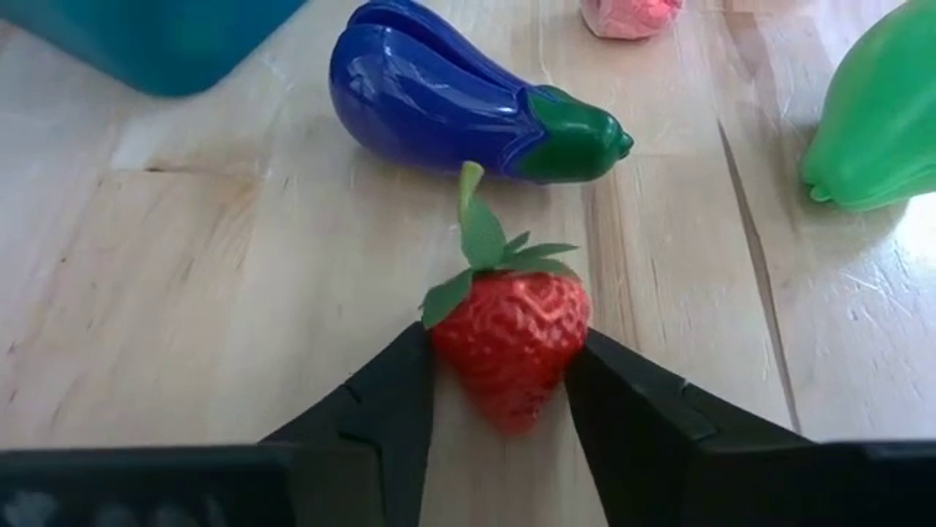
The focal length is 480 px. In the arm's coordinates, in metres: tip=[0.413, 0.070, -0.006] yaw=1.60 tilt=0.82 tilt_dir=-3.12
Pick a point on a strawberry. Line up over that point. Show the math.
Strawberry: at (511, 335)
Going straight down, the gripper lands at: (511, 342)
Offset right in the picture ≈ -0.002 m
Offset up in the picture ≈ -0.005 m
Picture right, in the arm's axes = (cos(yaw), sin(yaw)) = (cos(1.60), sin(1.60)) = (-0.029, 1.000)
Picture up, in the arm's axes = (-sin(yaw), cos(yaw)) = (-1.000, -0.029)
Move = offset right * picture right + offset up * picture up = -0.002 * (-0.029, 1.000) + (-0.005) * (-1.000, -0.029) = (0.005, -0.002) m
Target = tip + move = (0.413, 0.070) + (0.005, -0.002) = (0.418, 0.068) m
Length of the move = sqrt(0.005^2 + (-0.002)^2) = 0.005 m
Lined up before the move (within 0.02 m)? 0.005 < 0.02, so yes
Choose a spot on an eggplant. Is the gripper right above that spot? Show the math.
Eggplant: at (467, 113)
Going straight down, the gripper lands at: (511, 342)
Offset right in the picture ≈ -0.011 m
Offset up in the picture ≈ 0.047 m
Picture right, in the arm's axes = (cos(yaw), sin(yaw)) = (cos(1.60), sin(1.60)) = (-0.029, 1.000)
Picture up, in the arm's axes = (-sin(yaw), cos(yaw)) = (-1.000, -0.029)
Move = offset right * picture right + offset up * picture up = -0.011 * (-0.029, 1.000) + 0.047 * (-1.000, -0.029) = (-0.047, -0.012) m
Target = tip + move = (0.413, 0.070) + (-0.047, -0.012) = (0.366, 0.058) m
Length of the move = sqrt((-0.047)^2 + (-0.012)^2) = 0.049 m
Lined up (within 0.02 m)? 0.049 >= 0.02, so no
